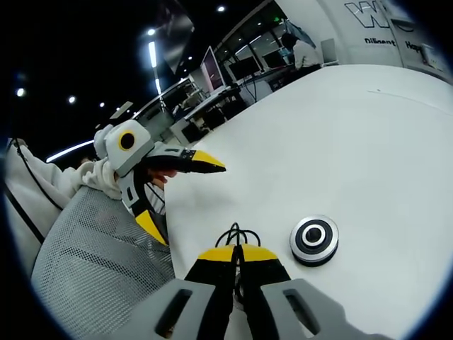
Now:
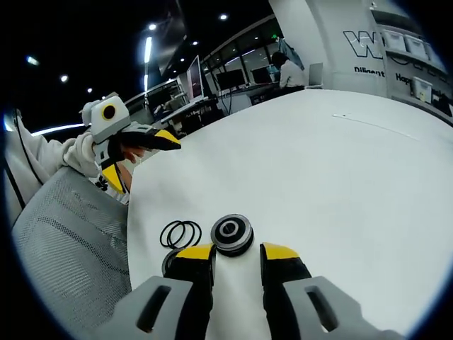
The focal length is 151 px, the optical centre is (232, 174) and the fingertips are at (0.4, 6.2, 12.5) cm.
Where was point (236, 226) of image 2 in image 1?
[323, 232]
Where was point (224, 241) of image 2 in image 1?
[306, 249]
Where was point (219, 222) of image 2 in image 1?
[296, 227]
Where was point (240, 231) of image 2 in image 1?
[326, 236]
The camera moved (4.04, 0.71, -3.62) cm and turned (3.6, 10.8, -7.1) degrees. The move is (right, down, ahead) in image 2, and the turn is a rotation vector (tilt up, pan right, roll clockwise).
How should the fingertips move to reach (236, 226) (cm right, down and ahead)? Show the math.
Match in image 1: (323, 232)
Lens distortion: too large to triangulate
Depth by eye ≈ 14.0 cm
Right of the camera ≈ 0.4 cm
Down from the camera ≈ 5.0 cm
Offset = (right, down, depth) - fingertips = (0.4, 5.0, 14.0) - (0.4, 6.2, 12.5) = (0.0, -1.2, 1.5) cm
Between the fingers? maybe
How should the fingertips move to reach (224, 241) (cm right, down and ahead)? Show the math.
Match in image 1: (306, 249)
Lens distortion: too large to triangulate
Depth by eye ≈ 13.2 cm
Right of the camera ≈ -0.8 cm
Down from the camera ≈ 6.4 cm
Offset = (right, down, depth) - fingertips = (-0.8, 6.4, 13.2) - (0.4, 6.2, 12.5) = (-1.2, 0.2, 0.7) cm
Between the fingers? maybe
